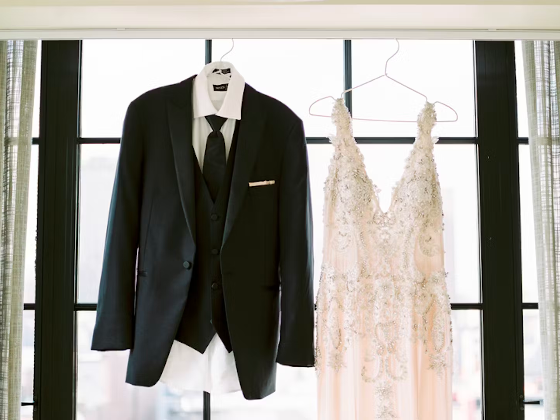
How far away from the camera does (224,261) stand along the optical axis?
1730mm

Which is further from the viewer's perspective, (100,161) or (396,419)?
(100,161)

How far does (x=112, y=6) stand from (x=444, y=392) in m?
1.60

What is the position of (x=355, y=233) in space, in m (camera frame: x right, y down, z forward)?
(0.24, 0.08, 1.79)

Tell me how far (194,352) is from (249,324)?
22 cm

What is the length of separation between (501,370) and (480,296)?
0.29 metres

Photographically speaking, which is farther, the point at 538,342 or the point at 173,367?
the point at 538,342

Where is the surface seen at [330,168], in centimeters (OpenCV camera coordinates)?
(17, -14, 184)

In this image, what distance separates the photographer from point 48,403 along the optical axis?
210 cm

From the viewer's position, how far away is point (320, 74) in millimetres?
2213

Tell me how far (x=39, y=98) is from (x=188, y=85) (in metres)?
0.70

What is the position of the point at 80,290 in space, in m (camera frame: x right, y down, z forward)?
(-0.77, 0.31, 2.15)

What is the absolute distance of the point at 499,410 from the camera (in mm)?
2121

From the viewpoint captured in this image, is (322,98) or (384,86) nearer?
(322,98)

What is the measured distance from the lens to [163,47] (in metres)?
2.23

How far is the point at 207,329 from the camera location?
5.74 feet

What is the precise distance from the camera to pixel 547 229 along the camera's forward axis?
202cm

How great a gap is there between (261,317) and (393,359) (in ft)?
1.47

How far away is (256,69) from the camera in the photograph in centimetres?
221

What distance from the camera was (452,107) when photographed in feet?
7.30

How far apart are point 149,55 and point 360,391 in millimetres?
1506
